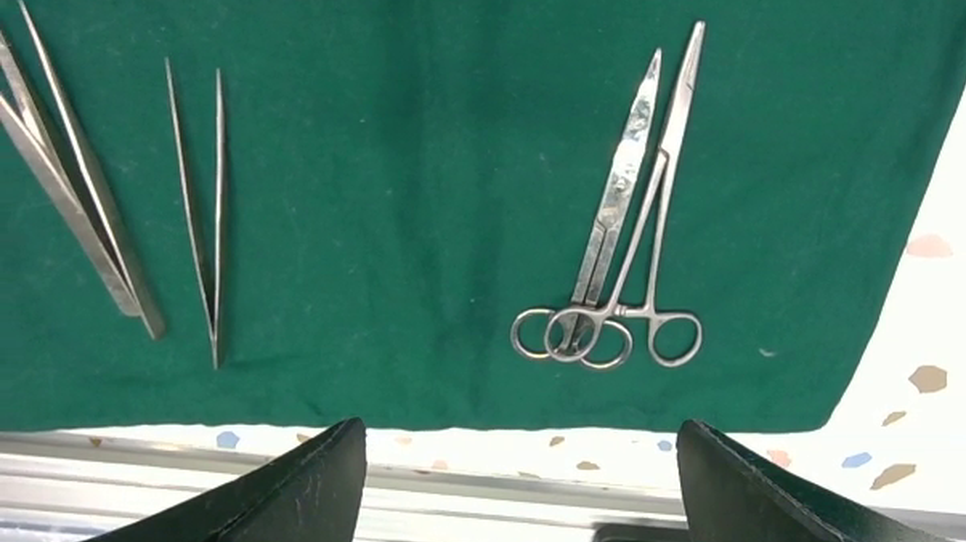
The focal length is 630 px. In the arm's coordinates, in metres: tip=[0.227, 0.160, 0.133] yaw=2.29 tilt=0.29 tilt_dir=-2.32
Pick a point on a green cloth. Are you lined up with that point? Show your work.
Green cloth: at (426, 111)
Going straight down, the gripper lands at: (533, 230)
Error right in the image: about -0.038 m
Error up in the image: about 0.046 m
Image right, in the arm's axes = (cos(yaw), sin(yaw)) = (cos(2.29), sin(2.29)) = (-0.659, 0.752)
Image up, in the arm's axes = (-sin(yaw), cos(yaw)) = (-0.752, -0.659)
Move = error right * image right + error up * image up = -0.038 * (-0.659, 0.752) + 0.046 * (-0.752, -0.659) = (-0.010, -0.059) m
Target = tip + move = (0.227, 0.160) + (-0.010, -0.059) = (0.217, 0.101) m
Distance to move = sqrt((-0.010)^2 + (-0.059)^2) = 0.060 m
Lined up (within 0.02 m)? 0.060 >= 0.02, so no
